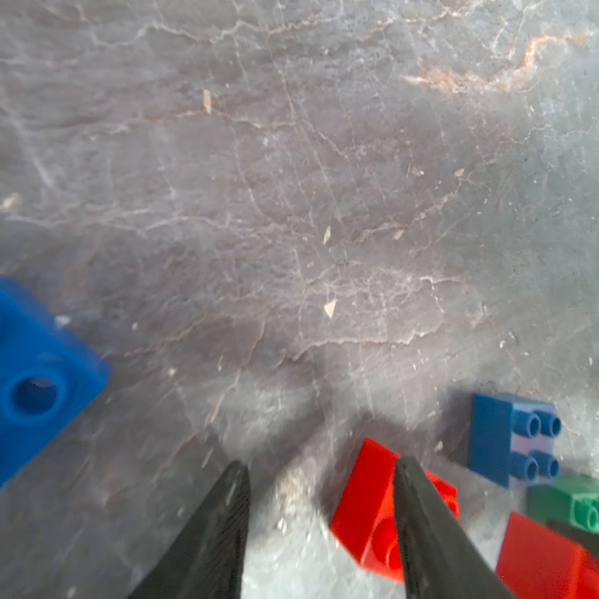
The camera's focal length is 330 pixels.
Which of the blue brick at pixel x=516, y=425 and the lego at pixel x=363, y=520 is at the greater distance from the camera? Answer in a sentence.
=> The more distant is the blue brick.
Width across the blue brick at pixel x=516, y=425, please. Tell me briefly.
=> Approximately 3.5 centimetres.
